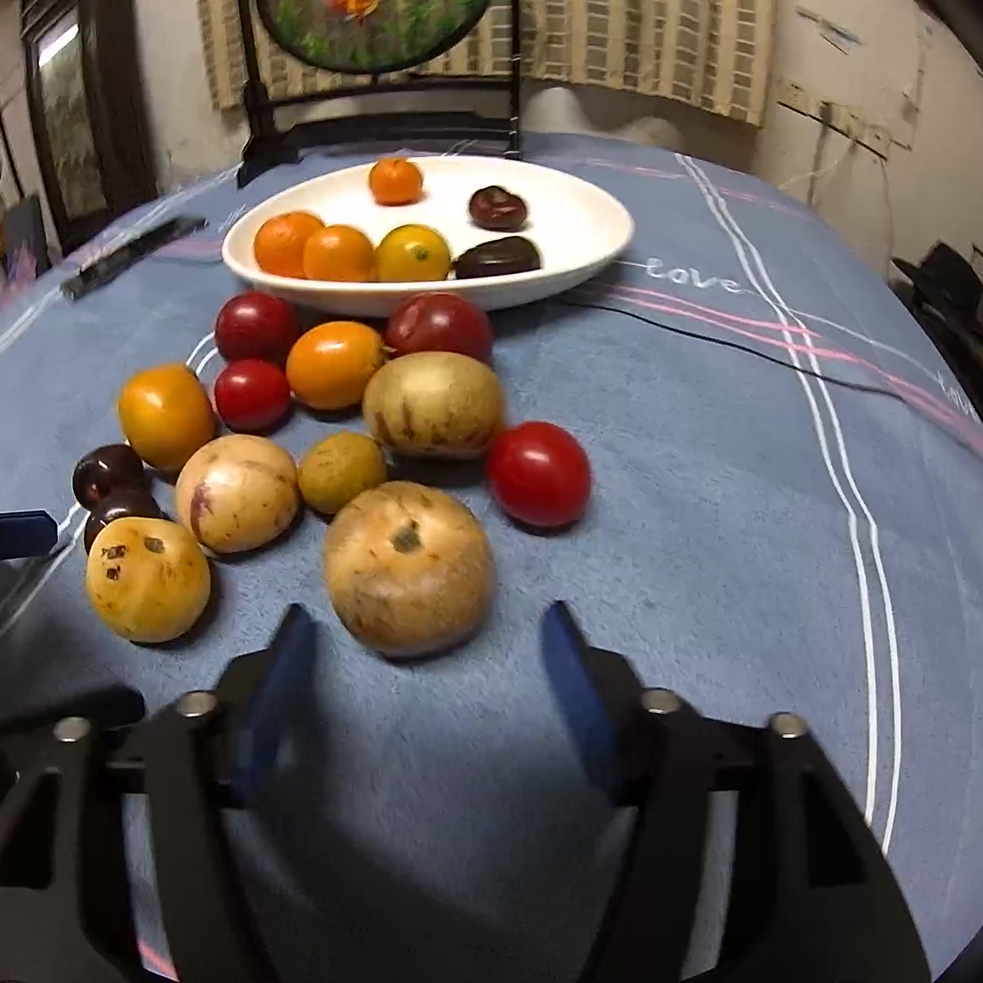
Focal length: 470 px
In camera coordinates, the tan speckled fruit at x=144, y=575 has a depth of 10.4 centimeters.
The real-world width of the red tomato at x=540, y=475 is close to 3.0 centimeters.
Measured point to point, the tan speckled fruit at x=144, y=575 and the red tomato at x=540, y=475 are 11.1 centimeters apart.
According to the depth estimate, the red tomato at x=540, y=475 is 12.7 centimeters from the camera.
